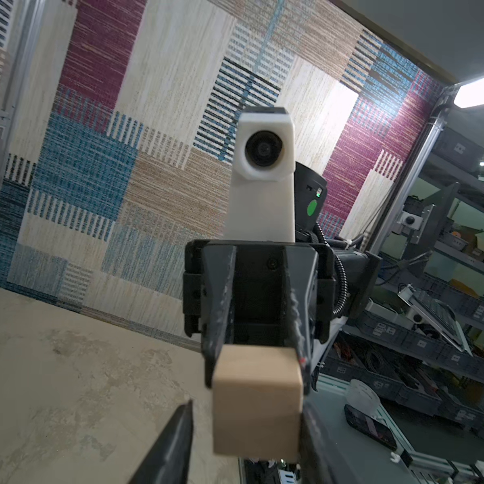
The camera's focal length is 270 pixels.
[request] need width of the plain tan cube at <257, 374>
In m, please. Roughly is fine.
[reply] 0.03 m.
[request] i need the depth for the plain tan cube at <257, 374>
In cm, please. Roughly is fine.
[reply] 9 cm.
